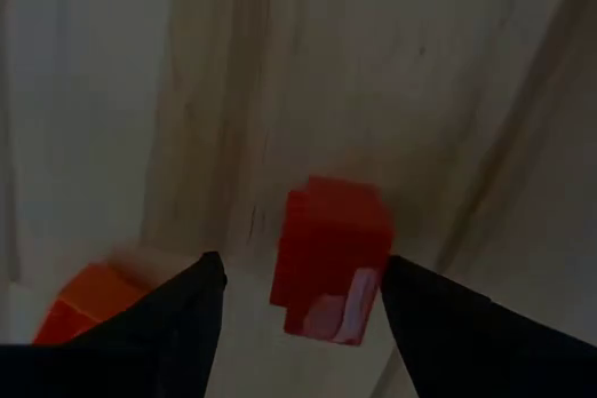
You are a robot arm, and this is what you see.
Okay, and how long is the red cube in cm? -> Around 4.3 cm
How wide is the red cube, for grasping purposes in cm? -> Around 2.5 cm
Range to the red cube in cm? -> Around 8.7 cm
